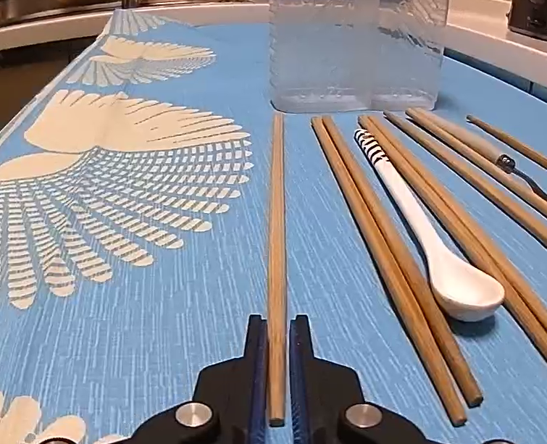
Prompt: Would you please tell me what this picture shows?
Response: A gripper is positioned around one wooden chopstick on a blue patterned cloth, with more wooden sticks, a white spoon with a striped handle and a clear container nearby.

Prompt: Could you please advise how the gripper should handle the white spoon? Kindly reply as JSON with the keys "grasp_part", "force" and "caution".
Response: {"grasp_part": "handle", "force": "gentle but firm", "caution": "Avoid dropping it or knocking it against hard surfaces, as it may chip, and avoid disturbing the sticks beside it."}

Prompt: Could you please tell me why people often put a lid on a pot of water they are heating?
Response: A lid traps heat and steam, so the water boils sooner and less energy is wasted.

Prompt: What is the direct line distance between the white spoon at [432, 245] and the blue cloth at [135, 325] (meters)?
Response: ~0.113 m

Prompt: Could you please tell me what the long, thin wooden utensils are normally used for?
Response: They are normally used in pairs to pick up food when eating or cooking.

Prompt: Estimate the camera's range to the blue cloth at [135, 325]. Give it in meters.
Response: ~0.137 m

